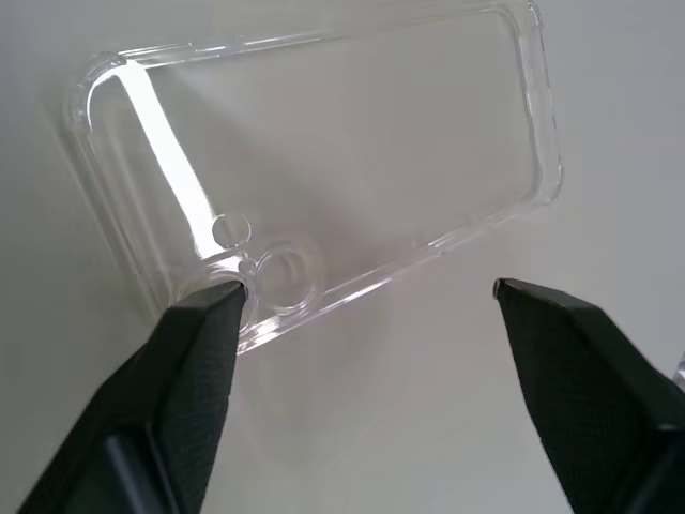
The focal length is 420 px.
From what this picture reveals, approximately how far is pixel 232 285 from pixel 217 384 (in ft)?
0.066

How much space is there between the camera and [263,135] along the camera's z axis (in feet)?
0.371

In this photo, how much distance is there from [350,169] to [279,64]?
1.39 inches

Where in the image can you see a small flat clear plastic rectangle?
(322, 150)

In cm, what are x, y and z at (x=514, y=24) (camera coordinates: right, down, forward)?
(6.4, -8.4, 15.2)

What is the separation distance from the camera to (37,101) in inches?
3.42

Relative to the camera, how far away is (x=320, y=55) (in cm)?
11.9

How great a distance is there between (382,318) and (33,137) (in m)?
0.103

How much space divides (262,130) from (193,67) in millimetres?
22

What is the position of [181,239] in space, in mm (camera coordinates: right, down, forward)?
(-38, -4, 104)

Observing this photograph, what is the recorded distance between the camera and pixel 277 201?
116mm

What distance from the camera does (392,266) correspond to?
138 millimetres

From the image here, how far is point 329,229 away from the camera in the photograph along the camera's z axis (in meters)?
0.125

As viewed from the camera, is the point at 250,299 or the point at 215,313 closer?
the point at 215,313

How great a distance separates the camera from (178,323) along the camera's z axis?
70 mm

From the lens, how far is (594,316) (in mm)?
71
